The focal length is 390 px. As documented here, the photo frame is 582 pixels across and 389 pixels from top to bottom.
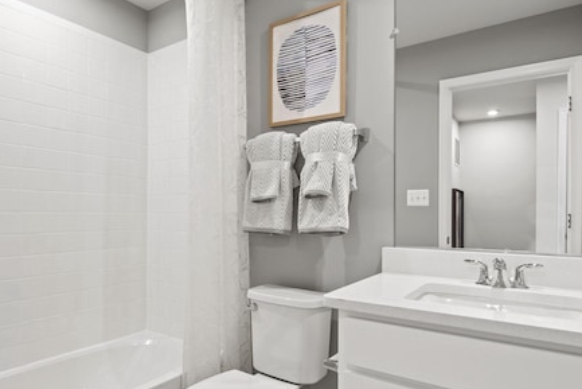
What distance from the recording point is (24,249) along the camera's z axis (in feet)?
6.23

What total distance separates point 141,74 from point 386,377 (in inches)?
91.3

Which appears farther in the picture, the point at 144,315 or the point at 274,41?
the point at 144,315

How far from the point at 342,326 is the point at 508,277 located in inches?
26.8

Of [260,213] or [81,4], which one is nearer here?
[260,213]

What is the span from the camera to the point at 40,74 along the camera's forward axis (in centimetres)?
203

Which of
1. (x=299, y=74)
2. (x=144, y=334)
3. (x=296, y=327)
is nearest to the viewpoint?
(x=296, y=327)

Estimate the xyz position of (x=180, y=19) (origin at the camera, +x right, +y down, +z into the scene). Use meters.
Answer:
(-0.69, -1.08, 2.48)

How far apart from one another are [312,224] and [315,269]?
0.93 feet

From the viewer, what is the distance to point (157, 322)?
245cm

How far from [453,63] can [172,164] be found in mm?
1640

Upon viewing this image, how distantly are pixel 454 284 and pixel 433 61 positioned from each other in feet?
2.90

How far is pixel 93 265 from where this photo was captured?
221cm

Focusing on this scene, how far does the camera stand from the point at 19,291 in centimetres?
186

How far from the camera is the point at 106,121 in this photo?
234 cm

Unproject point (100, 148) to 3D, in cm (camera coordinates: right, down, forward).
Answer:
(-113, -27, 229)

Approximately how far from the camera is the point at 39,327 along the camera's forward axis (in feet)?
6.33

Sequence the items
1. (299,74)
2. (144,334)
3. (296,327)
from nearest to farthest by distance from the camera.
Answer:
1. (296,327)
2. (299,74)
3. (144,334)

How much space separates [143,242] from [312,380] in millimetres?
1441

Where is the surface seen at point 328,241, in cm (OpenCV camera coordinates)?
(17, 23, 187)

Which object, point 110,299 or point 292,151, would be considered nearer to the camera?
point 292,151

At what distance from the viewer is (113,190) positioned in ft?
7.70

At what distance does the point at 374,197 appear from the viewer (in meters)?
1.76
